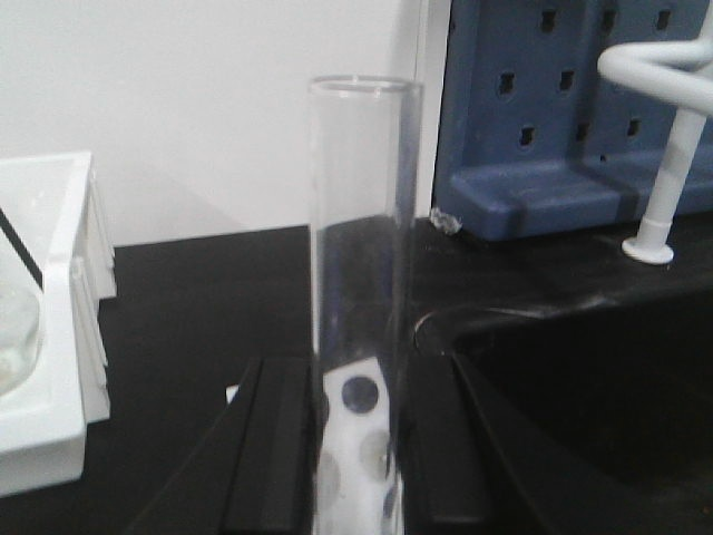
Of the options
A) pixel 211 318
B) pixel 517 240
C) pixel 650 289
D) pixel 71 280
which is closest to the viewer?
pixel 71 280

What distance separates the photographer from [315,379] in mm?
99

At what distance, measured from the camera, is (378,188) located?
0.285ft

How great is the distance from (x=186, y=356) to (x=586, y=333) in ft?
1.002

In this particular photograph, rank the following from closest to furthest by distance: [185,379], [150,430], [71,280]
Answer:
[71,280], [150,430], [185,379]

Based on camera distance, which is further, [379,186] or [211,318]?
[211,318]

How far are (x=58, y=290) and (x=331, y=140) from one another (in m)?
0.228

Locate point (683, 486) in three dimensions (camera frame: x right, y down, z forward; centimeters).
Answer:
(33.5, 24.4, 57.8)

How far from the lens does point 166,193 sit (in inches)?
20.28

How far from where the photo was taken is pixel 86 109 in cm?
46.2

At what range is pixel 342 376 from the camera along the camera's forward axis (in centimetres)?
9.8

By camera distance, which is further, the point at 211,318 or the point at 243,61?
the point at 243,61

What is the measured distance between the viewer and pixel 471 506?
0.075 m

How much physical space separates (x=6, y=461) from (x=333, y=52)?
0.393 meters

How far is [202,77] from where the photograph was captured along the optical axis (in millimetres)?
478

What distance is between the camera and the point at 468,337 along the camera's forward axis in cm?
41.1

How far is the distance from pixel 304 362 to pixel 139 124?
43.6cm

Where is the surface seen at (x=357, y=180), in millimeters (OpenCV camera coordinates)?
(0, -11, 86)

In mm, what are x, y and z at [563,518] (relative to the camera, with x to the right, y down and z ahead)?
(23, 30, 62)

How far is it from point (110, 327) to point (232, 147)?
19.5 centimetres

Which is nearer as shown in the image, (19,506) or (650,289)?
(19,506)

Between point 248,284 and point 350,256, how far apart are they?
39.1 cm

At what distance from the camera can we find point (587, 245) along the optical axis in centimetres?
53.5
